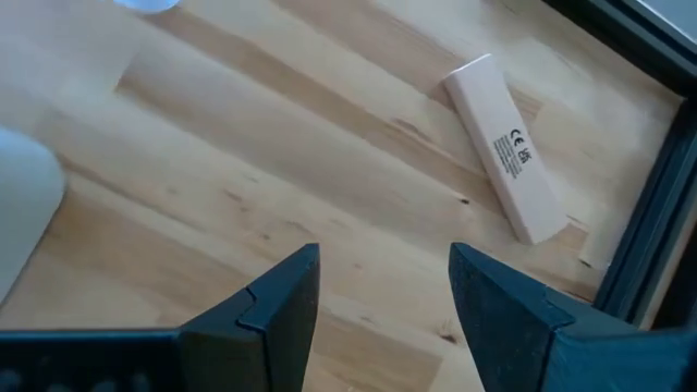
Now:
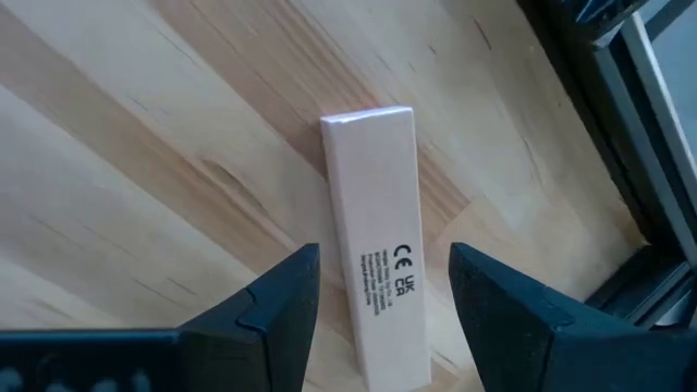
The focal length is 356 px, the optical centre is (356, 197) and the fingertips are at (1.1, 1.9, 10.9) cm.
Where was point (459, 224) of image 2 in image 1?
[541, 119]
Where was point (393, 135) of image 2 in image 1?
[488, 70]
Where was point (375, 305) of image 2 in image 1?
[512, 171]
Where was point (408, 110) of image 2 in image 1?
[489, 55]
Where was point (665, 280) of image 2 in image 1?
out of view
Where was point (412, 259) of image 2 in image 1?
[522, 137]
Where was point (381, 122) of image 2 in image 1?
[479, 64]
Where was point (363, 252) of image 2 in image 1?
[493, 139]
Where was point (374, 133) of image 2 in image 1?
[478, 71]
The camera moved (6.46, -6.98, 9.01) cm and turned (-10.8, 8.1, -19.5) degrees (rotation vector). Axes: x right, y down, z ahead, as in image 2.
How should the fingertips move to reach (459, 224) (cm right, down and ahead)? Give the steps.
In image 1: (541, 119)
Lens distortion: small
Without the rotation = (541, 119) rotated by (10.8, -8.1, 19.5) degrees = (514, 112)
Shift in y = 112 - 224 = -112 px
Pixels from centre = 112 - 197 = -85 px
Depth = (focal length * move down - pixels from centre * move ahead) / shift = (356 * (-6.98) - (-85) * 9.01) / (-112) = (-2484.88 - (-765.85)) / (-112) = -1719.03 / (-112) = 15.3 cm
Right of the camera = (x - centre x) * depth / focal length = (459 - 356) * 15.3 / 356 = 4.4 cm
Down from the camera = (y - centre y) * depth / focal length = (224 - 197) * 15.3 / 356 = 1.2 cm
From the fingertips = (right, down, depth) - fingertips = (4.4, 1.2, 15.3) - (1.1, 1.9, 10.9) = (3.3, -0.7, 4.4) cm
Would the fingertips close on that exact spot? no
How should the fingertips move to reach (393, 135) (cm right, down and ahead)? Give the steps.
In image 1: (488, 70)
Lens distortion: small
Without the rotation = (488, 70) rotated by (10.8, -8.1, 19.5) degrees = (488, 44)
Shift in x = 488 - 393 = 95 px
Pixels from centre = 488 - 356 = 132 px
Depth = (focal length * move right - pixels from centre * move ahead) / shift = (356 * 6.46 - 132 * 9.01) / 95 = (2299.76 - 1189.32) / 95 = 1110.44 / 95 = 11.7 cm
Right of the camera = (x - centre x) * depth / focal length = (393 - 356) * 11.7 / 356 = 1.2 cm
Down from the camera = (y - centre y) * depth / focal length = (135 - 197) * 11.7 / 356 = -2.0 cm
From the fingertips = (right, down, depth) - fingertips = (1.2, -2.0, 11.7) - (1.1, 1.9, 10.9) = (0.1, -3.9, 0.8) cm
Would the fingertips close on that exact spot? no
